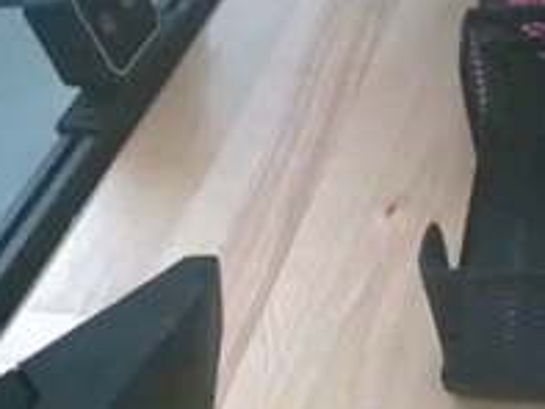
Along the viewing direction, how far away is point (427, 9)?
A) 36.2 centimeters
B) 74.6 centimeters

A

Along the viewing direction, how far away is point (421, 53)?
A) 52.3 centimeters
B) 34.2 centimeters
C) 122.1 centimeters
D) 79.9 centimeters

B

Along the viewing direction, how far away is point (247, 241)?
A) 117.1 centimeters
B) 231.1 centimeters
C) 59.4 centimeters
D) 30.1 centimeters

D

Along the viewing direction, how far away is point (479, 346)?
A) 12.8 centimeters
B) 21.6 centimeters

B

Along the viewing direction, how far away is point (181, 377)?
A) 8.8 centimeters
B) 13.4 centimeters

A

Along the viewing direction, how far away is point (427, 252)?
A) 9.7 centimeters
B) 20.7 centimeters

B

